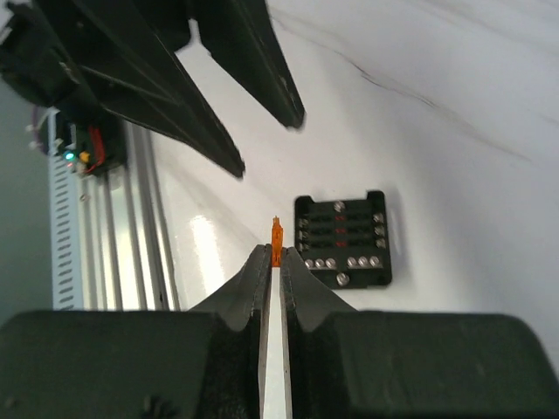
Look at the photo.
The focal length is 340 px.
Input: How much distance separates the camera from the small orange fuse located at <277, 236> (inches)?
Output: 5.6 in
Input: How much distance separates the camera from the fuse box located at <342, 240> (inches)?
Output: 12.4 in
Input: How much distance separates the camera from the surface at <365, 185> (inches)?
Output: 14.0 in
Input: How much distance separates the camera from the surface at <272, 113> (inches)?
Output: 6.2 in
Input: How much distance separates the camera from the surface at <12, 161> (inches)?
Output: 19.9 in
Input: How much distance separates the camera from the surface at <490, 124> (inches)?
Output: 13.5 in
